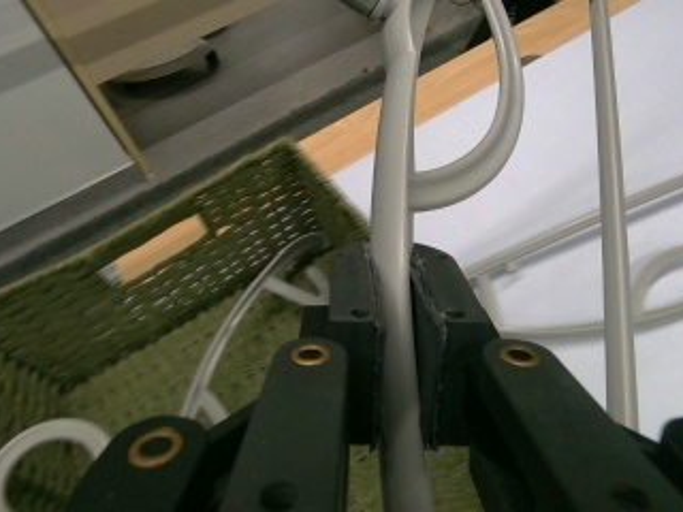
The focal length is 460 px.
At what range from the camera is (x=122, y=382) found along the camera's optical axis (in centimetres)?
36.8

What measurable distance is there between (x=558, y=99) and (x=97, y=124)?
1223 mm

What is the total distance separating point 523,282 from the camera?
37.3 cm

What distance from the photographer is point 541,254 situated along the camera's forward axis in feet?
1.267

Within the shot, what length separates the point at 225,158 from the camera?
147.3cm

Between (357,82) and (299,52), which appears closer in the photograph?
(357,82)

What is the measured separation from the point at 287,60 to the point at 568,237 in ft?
5.253

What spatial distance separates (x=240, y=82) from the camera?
1.721m

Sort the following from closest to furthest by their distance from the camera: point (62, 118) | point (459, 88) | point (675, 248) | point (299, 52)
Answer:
1. point (675, 248)
2. point (459, 88)
3. point (62, 118)
4. point (299, 52)

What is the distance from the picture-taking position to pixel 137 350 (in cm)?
38.2

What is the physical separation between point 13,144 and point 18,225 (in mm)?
255

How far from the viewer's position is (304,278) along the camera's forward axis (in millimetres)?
399

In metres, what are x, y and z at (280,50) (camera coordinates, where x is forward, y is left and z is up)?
(1.813, 0.239, 0.809)

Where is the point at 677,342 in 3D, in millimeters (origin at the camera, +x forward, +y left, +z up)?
(326, -239, -61)

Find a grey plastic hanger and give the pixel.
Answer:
[391, 161]

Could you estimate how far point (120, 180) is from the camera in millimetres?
1430

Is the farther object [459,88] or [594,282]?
[459,88]

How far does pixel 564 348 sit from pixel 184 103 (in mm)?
1668
